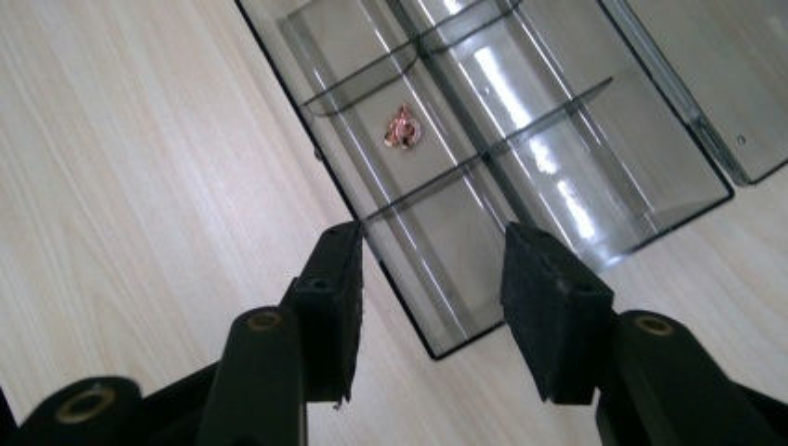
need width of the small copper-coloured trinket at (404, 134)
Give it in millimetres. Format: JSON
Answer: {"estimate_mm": 17}
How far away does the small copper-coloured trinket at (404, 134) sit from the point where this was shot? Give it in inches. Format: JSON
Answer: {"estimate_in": 7.9}
